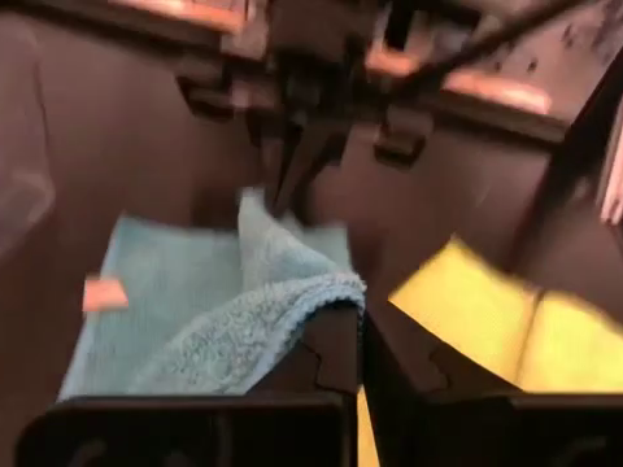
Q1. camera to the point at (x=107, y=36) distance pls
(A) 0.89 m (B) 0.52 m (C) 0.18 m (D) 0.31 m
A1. (B) 0.52 m

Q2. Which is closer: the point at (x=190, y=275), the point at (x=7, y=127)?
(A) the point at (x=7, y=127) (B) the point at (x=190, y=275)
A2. (B) the point at (x=190, y=275)

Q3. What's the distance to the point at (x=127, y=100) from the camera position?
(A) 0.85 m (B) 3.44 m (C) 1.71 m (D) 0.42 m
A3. (D) 0.42 m

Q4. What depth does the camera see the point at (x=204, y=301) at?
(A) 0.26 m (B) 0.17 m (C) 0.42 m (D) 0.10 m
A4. (A) 0.26 m

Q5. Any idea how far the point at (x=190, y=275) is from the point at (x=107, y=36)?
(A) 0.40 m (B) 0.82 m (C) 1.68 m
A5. (A) 0.40 m

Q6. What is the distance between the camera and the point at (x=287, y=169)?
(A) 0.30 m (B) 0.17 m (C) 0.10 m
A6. (A) 0.30 m

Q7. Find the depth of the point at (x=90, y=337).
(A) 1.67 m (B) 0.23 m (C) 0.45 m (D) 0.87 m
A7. (B) 0.23 m

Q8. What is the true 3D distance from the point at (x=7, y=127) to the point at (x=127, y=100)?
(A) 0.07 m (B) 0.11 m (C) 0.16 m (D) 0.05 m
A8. (B) 0.11 m

